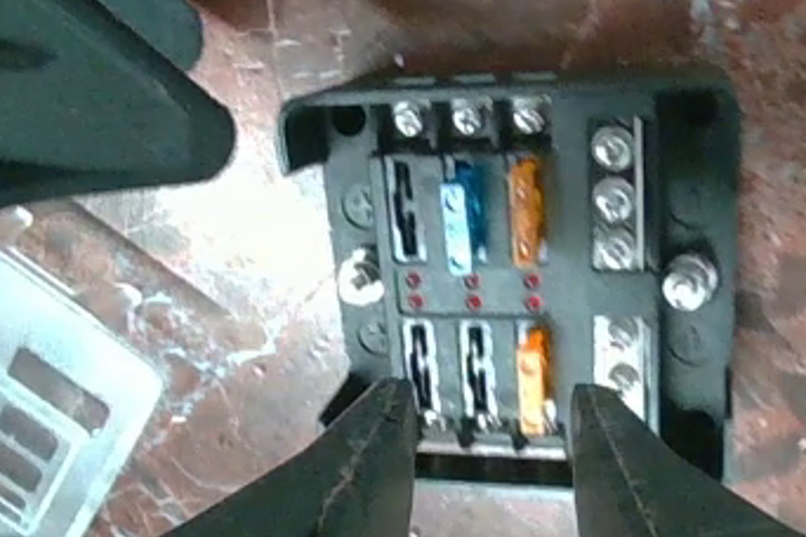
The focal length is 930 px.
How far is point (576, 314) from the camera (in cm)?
18.4
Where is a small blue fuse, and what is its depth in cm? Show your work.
Location: (463, 189)
Edge pixels: (459, 163), (466, 273)
Apparent span = √((466 - 459)² + (273 - 163)²) = 110 px
Physical span ≈ 2.2 cm
Distance from the camera = focal length · physical span / apparent span = 930 · 2.2 / 110 = 18.6 cm
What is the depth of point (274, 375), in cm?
23.6
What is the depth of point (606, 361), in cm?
18.7
